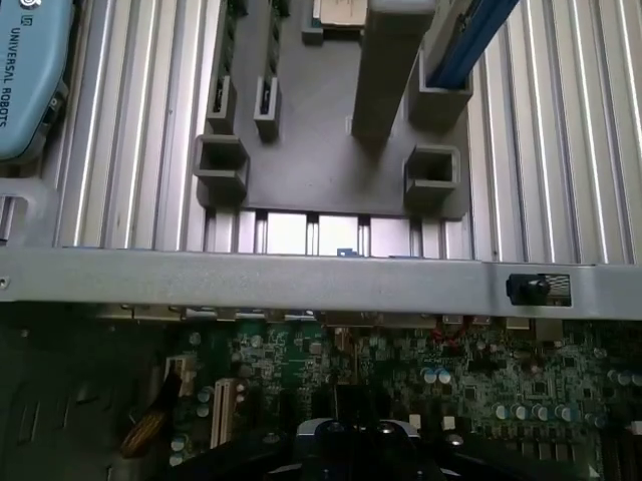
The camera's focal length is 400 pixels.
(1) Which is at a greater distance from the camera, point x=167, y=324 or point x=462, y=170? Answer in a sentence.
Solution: Ranking point x=167, y=324 and point x=462, y=170 by depth, the farther comes out as point x=462, y=170.
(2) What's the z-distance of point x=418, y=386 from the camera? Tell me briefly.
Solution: Looking through the camera, point x=418, y=386 is about 25.9 centimetres away.
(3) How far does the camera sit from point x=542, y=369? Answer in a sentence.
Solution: The distance from the camera to point x=542, y=369 comes out to 25.9 centimetres.
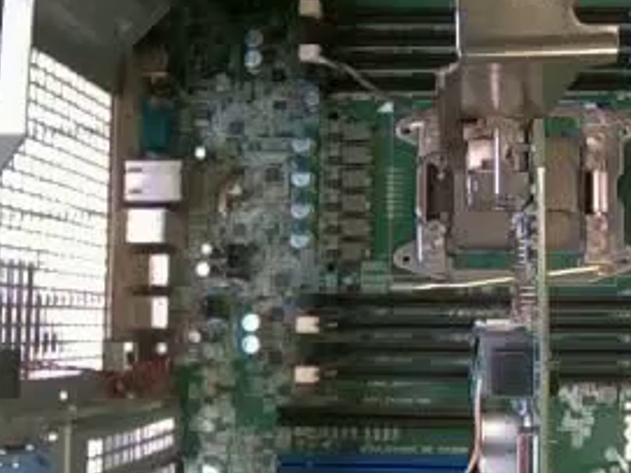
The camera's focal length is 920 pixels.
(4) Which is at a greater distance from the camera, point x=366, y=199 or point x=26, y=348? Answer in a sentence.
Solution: Ranking point x=366, y=199 and point x=26, y=348 by depth, the farther comes out as point x=366, y=199.
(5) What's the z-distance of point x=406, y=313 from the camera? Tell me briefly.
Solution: Looking through the camera, point x=406, y=313 is about 38.9 centimetres away.
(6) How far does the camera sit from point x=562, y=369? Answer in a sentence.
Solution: The distance from the camera to point x=562, y=369 comes out to 37.2 centimetres.
